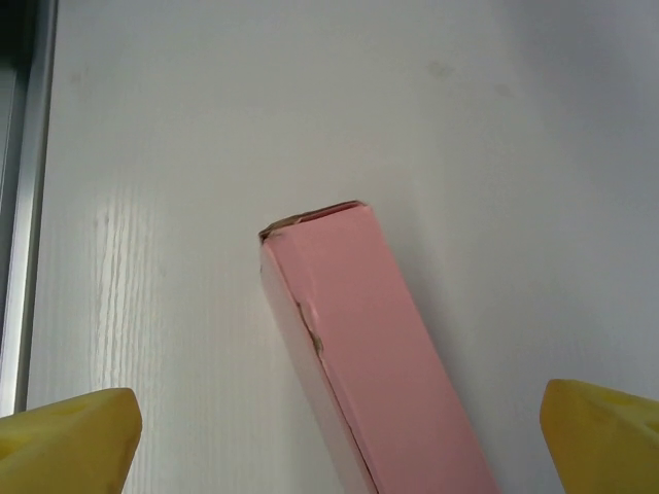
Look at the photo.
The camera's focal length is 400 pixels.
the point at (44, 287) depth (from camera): 22 centimeters
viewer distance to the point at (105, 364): 22 centimeters
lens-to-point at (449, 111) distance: 29 centimeters
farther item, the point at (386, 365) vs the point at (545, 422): The point at (386, 365)
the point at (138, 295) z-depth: 23 centimeters
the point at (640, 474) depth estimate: 7 centimeters
